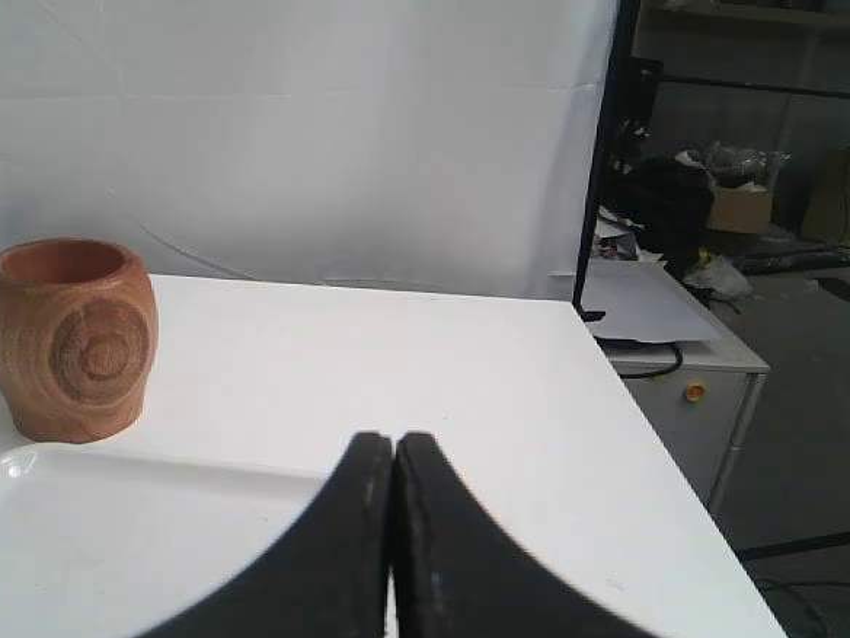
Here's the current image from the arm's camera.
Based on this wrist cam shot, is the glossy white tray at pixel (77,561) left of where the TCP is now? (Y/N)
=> Y
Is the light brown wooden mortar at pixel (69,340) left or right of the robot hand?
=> Left
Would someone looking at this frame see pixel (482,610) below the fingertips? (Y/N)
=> Y
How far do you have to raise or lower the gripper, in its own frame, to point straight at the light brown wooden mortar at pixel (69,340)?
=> Down 0.083 m
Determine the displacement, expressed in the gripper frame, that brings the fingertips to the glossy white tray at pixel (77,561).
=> Left 0.155 m, down 0.170 m, forward 0.203 m
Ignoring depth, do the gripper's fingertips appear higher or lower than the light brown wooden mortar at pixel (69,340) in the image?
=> Lower
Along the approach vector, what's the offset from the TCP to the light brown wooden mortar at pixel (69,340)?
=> Approximately 0.287 m
